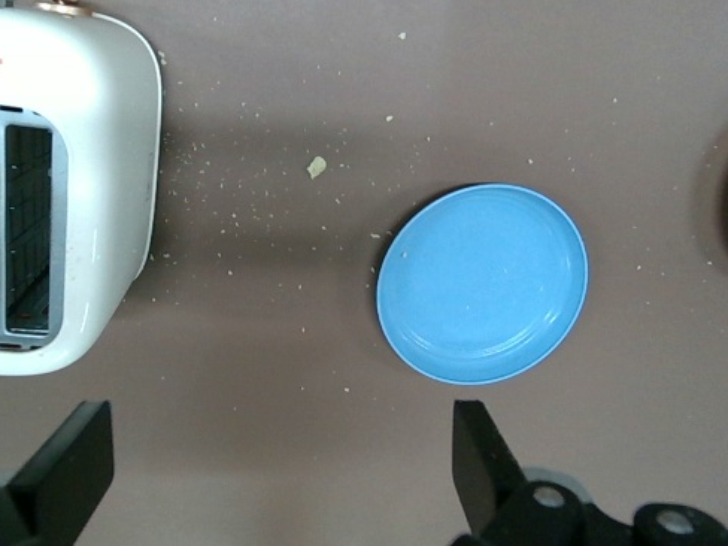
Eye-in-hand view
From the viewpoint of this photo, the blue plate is 54.1 cm away.
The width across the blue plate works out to 19.8 cm.
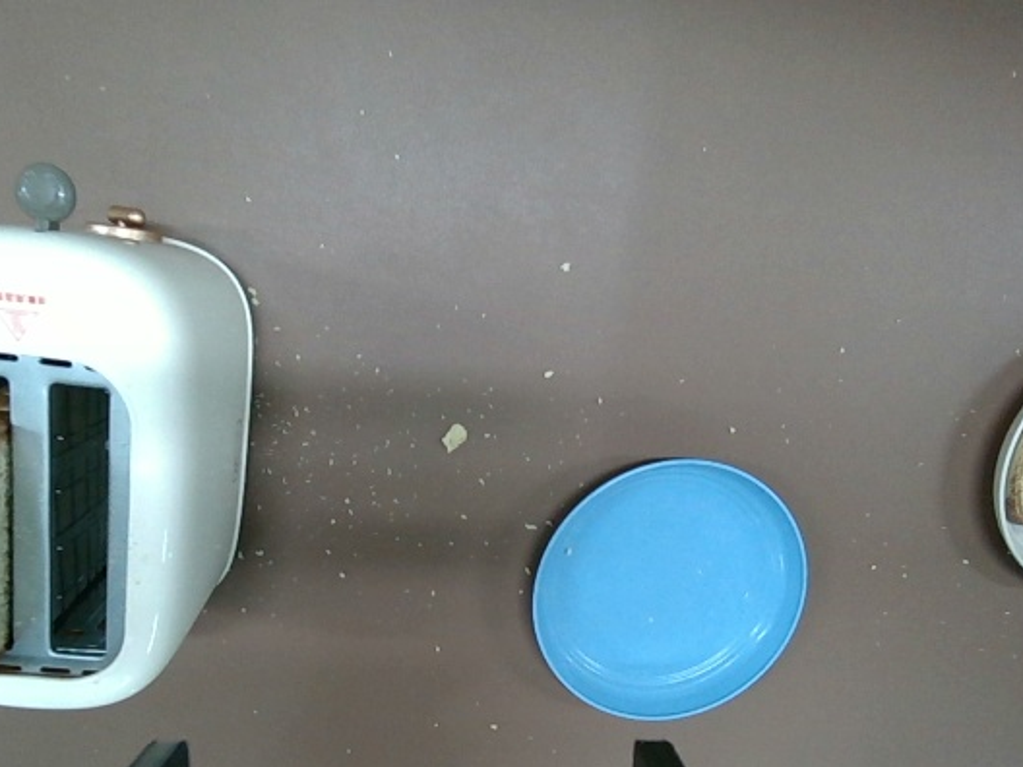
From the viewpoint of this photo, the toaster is 31.2 cm away.
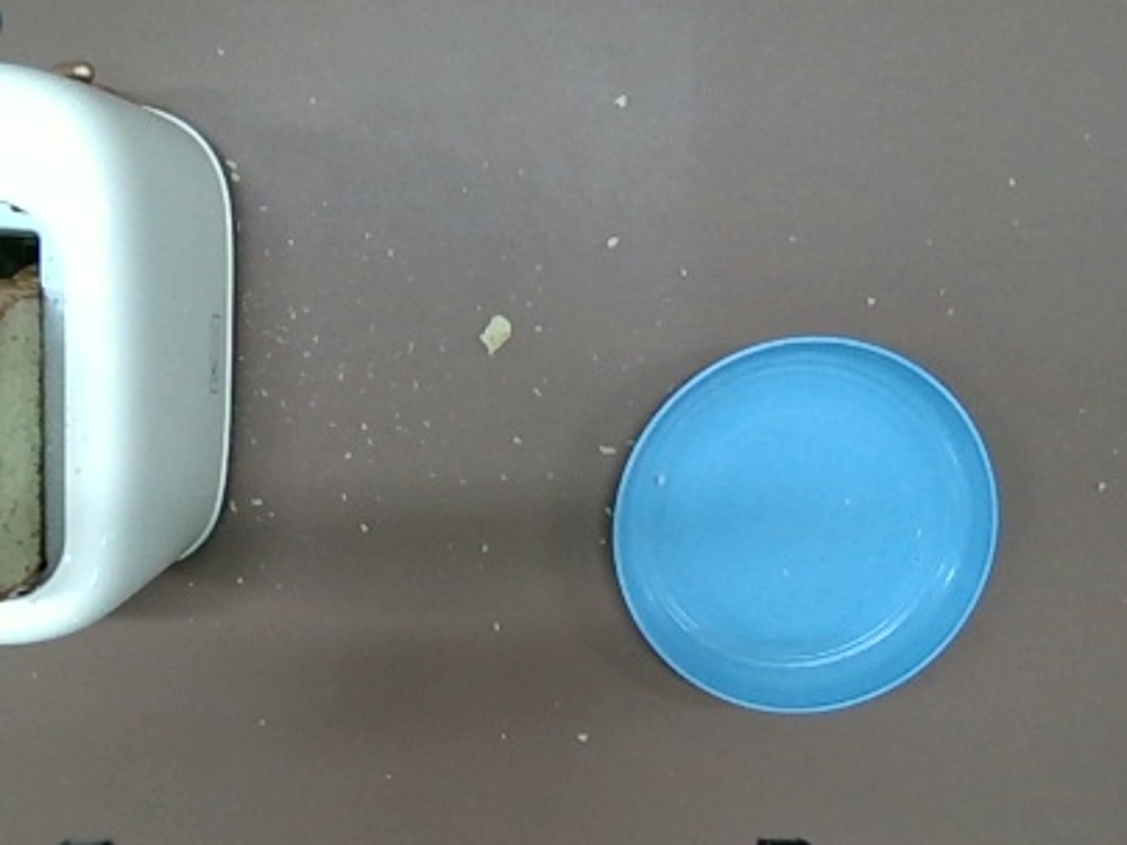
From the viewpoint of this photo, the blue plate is 56.7 cm away.
